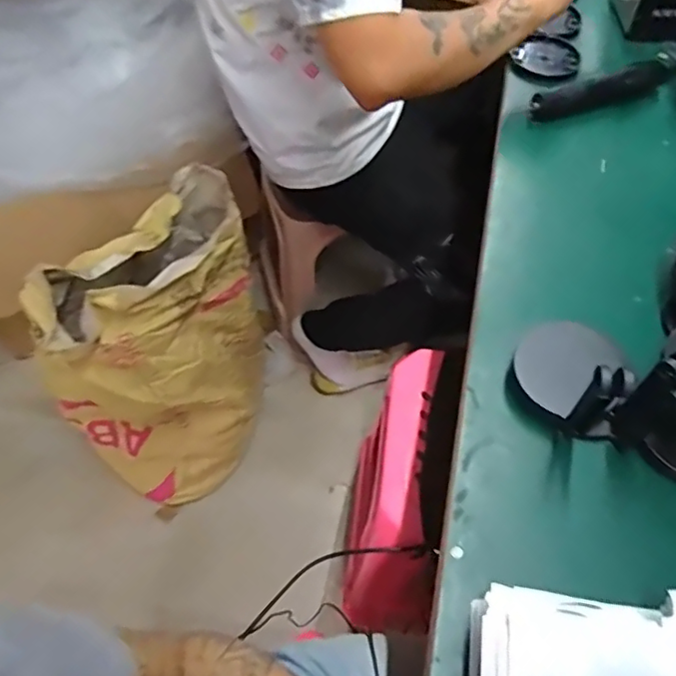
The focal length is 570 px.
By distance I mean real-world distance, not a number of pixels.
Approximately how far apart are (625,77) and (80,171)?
3.194ft

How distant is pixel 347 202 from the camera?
94.3 cm

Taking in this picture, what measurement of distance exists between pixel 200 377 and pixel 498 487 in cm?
65.4

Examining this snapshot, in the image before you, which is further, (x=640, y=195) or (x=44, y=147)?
(x=44, y=147)

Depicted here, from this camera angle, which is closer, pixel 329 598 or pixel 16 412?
pixel 329 598

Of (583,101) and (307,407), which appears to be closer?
(583,101)

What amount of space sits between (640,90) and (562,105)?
11.9cm

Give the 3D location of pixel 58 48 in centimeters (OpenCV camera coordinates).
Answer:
(-50.8, -53.6, 113.5)

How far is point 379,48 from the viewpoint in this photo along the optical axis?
1.950 feet

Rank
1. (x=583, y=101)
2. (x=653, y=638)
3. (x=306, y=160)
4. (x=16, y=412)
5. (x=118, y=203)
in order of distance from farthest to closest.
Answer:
1. (x=16, y=412)
2. (x=118, y=203)
3. (x=306, y=160)
4. (x=583, y=101)
5. (x=653, y=638)

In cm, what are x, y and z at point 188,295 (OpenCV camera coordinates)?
(-22.3, -6.5, 90.6)

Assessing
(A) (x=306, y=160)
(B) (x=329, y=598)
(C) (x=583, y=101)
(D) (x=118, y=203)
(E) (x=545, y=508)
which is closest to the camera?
(E) (x=545, y=508)

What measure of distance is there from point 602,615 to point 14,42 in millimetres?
1271

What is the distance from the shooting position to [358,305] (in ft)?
3.81

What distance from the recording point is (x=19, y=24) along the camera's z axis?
1.10m

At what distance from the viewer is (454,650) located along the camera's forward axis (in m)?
0.40

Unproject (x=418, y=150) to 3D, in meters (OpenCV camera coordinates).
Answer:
(0.133, -0.298, 0.897)

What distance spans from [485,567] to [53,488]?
3.953 ft

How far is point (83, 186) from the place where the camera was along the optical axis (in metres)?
1.17

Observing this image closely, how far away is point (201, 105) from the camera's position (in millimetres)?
1136

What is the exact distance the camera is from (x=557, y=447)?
483 mm

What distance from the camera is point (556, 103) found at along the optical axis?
2.272 ft

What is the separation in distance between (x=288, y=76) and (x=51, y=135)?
56.3cm
